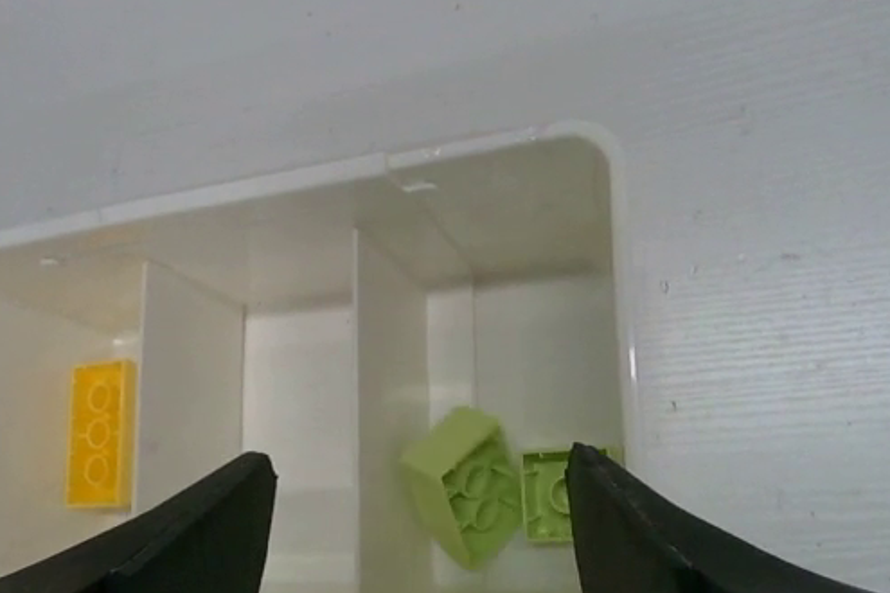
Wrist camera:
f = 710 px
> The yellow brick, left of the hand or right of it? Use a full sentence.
In the photo, the yellow brick is found to the left of the gripper.
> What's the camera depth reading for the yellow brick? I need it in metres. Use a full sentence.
The yellow brick appears at a camera distance of 0.309 meters.
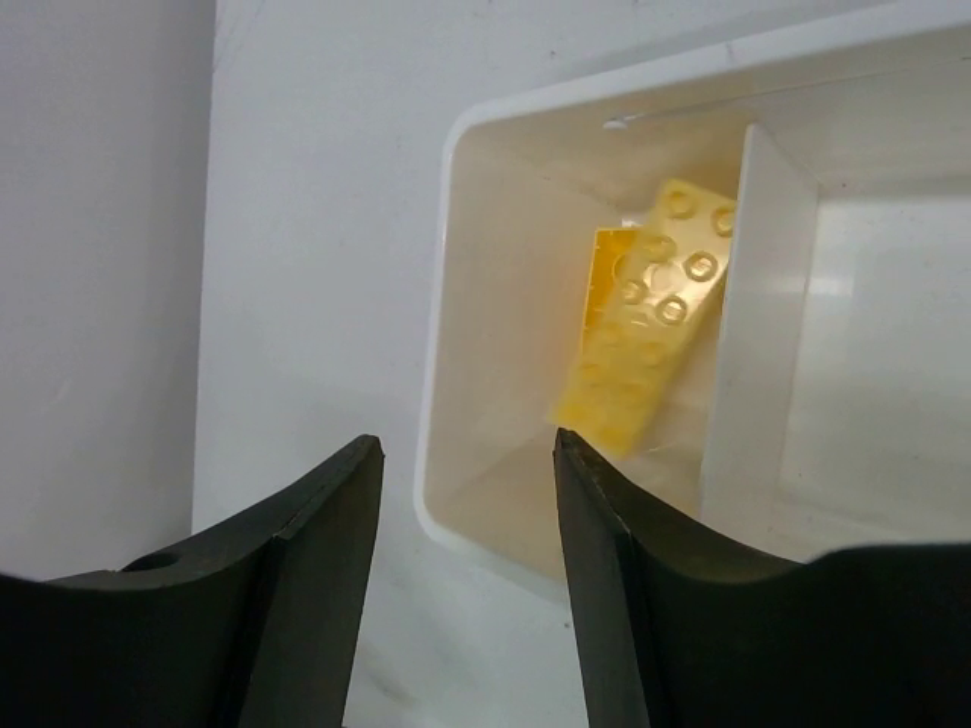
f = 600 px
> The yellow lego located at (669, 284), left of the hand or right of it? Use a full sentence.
In the photo, the yellow lego located at (669, 284) is found to the right of the gripper.
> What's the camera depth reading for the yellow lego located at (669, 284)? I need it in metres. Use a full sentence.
The yellow lego located at (669, 284) appears at a camera distance of 0.205 meters.
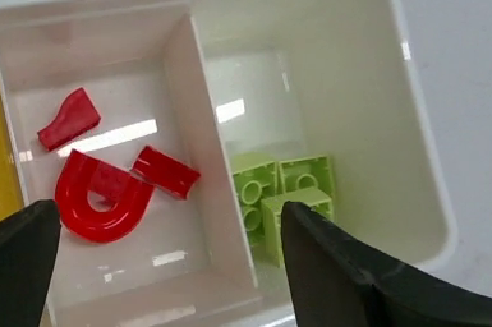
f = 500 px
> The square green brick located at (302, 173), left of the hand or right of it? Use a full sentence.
In the photo, the square green brick located at (302, 173) is found to the right of the gripper.
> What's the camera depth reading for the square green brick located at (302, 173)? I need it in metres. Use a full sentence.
The square green brick located at (302, 173) appears at a camera distance of 0.278 meters.
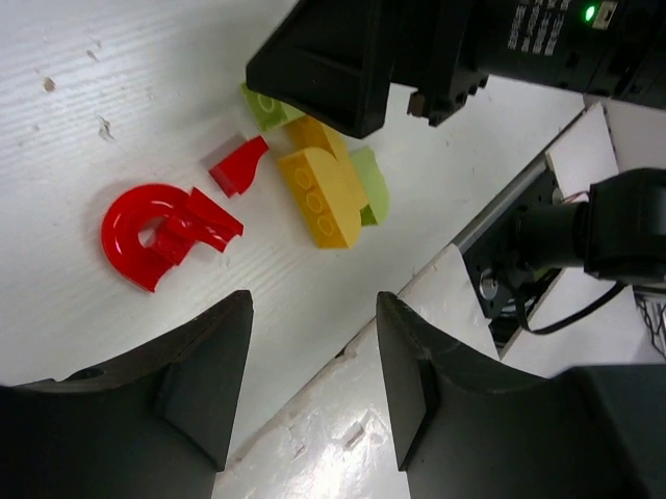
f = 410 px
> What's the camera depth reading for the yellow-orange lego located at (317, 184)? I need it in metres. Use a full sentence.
The yellow-orange lego located at (317, 184) appears at a camera distance of 0.232 meters.
